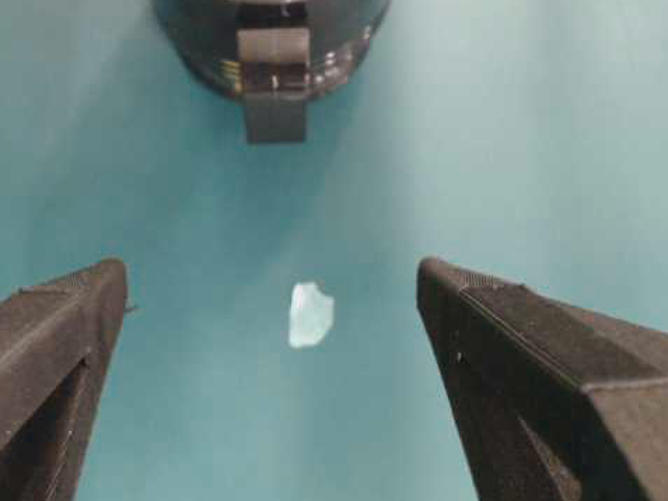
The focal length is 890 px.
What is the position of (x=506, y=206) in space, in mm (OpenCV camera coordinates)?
(50, -13, 262)

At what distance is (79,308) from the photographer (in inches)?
5.17

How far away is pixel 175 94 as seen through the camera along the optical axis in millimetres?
268

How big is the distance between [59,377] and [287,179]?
146 millimetres

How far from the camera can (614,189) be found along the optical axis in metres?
0.265

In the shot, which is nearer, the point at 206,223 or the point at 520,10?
the point at 206,223

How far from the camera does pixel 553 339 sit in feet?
0.382

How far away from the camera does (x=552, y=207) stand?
0.263m

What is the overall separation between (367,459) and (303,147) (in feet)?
0.302

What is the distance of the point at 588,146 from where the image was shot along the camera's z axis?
269 millimetres

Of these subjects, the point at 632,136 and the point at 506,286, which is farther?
the point at 632,136

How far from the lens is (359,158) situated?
264mm

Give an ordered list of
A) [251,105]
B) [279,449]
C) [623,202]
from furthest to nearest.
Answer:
[623,202] → [279,449] → [251,105]

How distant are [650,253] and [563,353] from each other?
0.533 ft

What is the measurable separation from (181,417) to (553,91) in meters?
0.147

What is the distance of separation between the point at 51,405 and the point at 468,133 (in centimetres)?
16.8

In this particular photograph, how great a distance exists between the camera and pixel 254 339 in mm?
247

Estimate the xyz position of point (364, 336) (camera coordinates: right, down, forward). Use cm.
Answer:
(0.9, 2.4, 24.9)

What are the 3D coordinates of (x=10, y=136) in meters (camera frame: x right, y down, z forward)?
(-0.097, -0.034, 0.262)

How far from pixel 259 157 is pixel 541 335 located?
0.158m

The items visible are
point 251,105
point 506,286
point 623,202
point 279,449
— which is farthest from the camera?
point 623,202

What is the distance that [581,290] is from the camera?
0.257 metres
